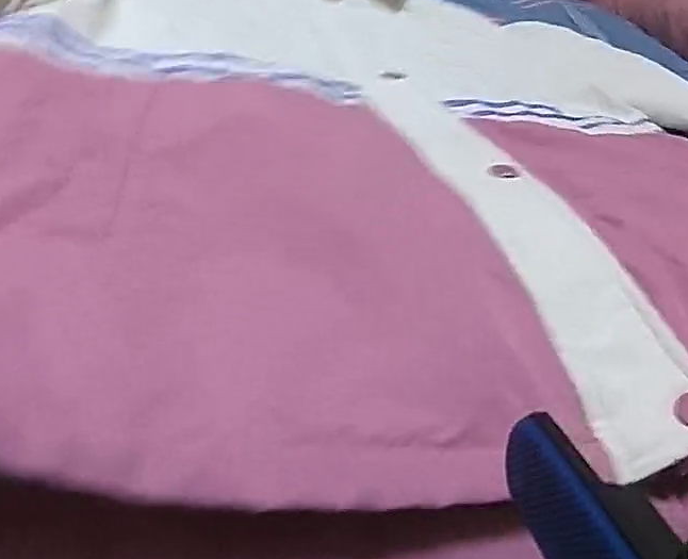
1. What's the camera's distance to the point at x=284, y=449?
15.1cm.
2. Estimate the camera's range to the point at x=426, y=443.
16.8cm.
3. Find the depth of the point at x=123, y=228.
20.8cm.
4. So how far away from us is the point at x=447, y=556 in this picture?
17.1cm.
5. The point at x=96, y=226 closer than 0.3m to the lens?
Yep.
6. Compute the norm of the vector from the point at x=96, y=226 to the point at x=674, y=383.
21.3cm.
